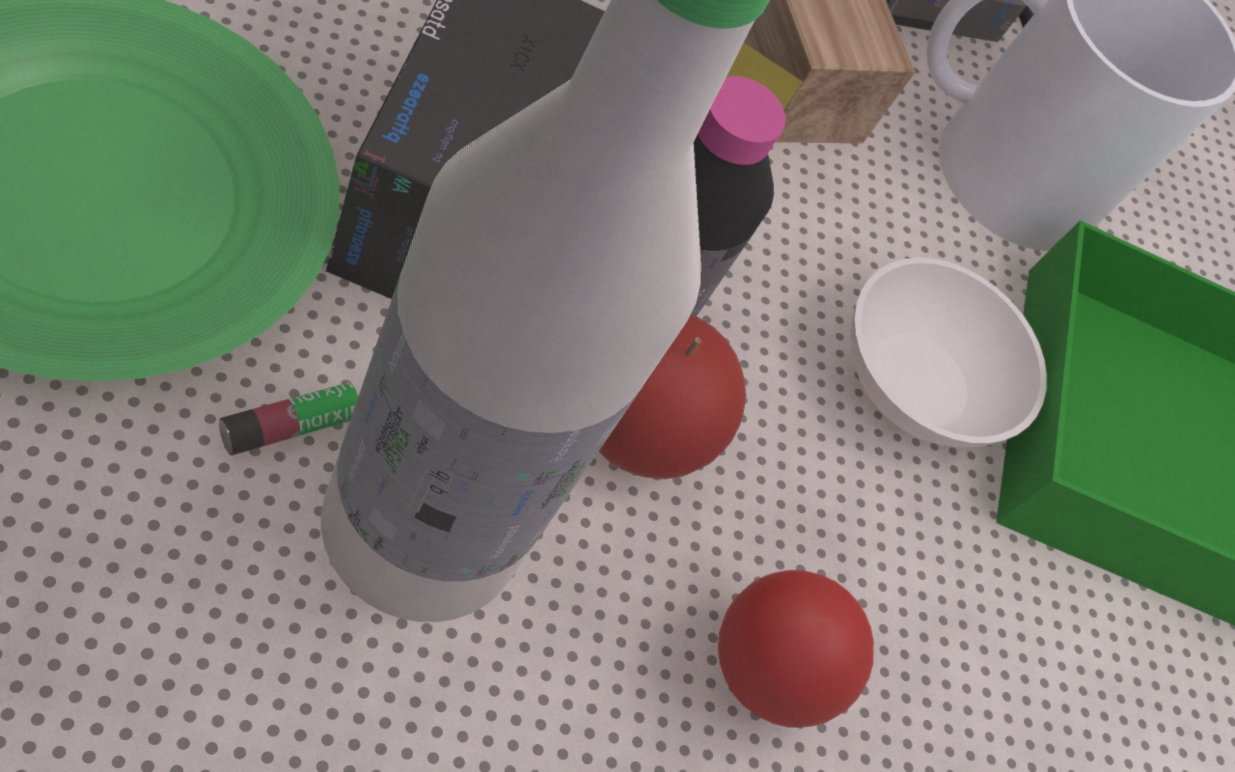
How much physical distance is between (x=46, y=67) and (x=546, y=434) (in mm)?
307

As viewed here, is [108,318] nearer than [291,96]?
Yes

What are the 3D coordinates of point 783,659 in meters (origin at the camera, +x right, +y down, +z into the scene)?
(0.058, 0.095, 0.485)

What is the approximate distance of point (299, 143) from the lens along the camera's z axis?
1.872ft

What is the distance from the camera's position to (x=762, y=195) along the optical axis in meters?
0.525

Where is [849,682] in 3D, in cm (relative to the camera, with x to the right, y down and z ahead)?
(8.1, 10.4, 49.1)

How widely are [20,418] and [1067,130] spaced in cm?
45.6

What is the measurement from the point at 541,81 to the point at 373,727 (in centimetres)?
24.9

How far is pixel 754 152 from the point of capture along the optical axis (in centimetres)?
50.2

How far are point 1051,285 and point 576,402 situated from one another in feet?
1.189

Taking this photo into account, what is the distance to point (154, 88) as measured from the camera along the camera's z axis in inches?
22.50

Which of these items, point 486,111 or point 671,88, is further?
point 486,111

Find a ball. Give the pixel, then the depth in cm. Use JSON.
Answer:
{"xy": [796, 648], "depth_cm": 48.5}

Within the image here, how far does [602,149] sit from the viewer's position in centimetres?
31.5

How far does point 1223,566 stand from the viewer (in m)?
0.588

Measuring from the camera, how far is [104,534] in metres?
0.481

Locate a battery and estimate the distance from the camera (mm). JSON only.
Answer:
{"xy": [288, 418], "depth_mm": 509}

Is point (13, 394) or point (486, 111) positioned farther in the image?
point (486, 111)

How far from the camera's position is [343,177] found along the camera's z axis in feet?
1.923
